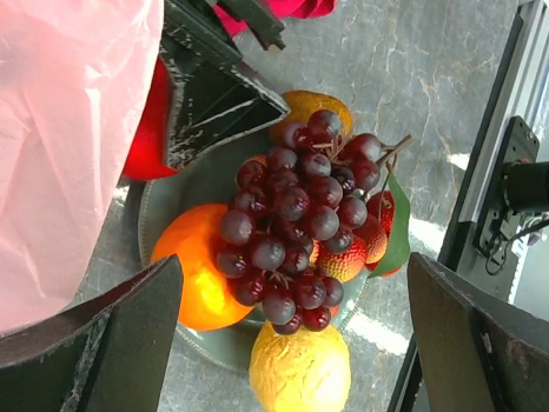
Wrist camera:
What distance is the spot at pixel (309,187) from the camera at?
0.278 m or so.
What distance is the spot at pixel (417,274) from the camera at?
0.138 m or so.
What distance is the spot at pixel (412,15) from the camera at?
0.505 m or so.
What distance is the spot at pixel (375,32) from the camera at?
0.471 m or so.
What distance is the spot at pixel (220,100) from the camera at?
0.236 m or so.
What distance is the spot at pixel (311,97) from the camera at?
0.341 m or so.
